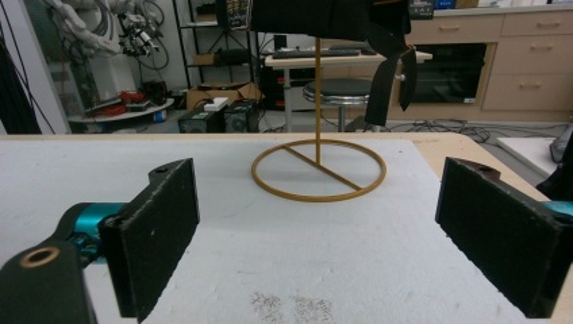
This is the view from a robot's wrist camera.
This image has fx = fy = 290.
In camera coordinates, point x=249, y=292 has a depth of 0.19 m.
From where the picture was taken, point x=170, y=46 is about 3.10 m away.
The distance between the lens and point x=261, y=120 is 2.63 m.
The camera is separated from point x=561, y=173 by 0.92 m.
From point x=561, y=173 to point x=554, y=50 it is 1.79 m.
In this image, the depth of point x=554, y=50 is roughly 2.09 m.
In the depth comparison of point x=466, y=262 and point x=137, y=172, the closer one is point x=466, y=262.
